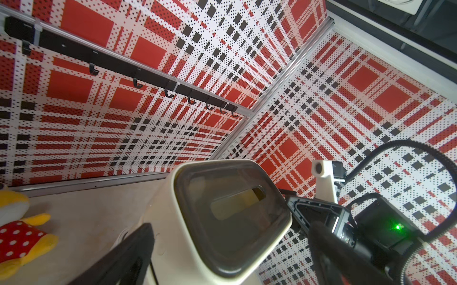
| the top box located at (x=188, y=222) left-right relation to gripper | left |
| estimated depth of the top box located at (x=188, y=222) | 13.5 cm |
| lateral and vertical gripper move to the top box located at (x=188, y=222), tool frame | 3.5 cm left, then 3.0 cm down |
